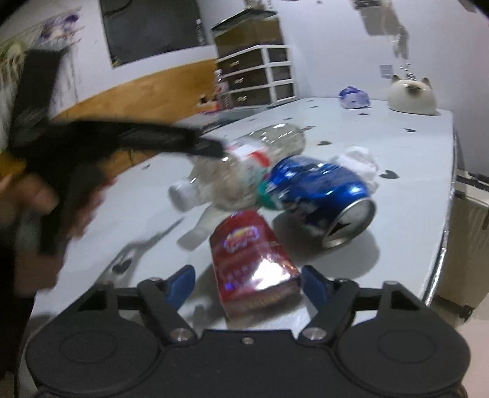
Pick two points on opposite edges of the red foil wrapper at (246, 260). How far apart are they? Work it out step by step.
Real size ≈ 4.4 cm
Endpoints: (214, 272), (283, 248)
Size in pixels = √((283 − 214)² + (272 − 248)²) = 73 px
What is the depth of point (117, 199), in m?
0.415
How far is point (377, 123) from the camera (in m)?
0.469
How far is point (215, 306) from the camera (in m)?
0.164
